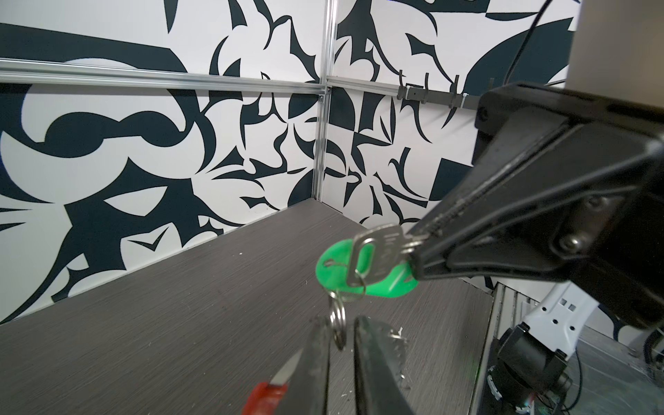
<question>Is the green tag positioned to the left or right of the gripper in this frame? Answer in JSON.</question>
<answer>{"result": "right"}</answer>
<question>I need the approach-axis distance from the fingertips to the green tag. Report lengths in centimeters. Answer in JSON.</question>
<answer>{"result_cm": 0.8}</answer>
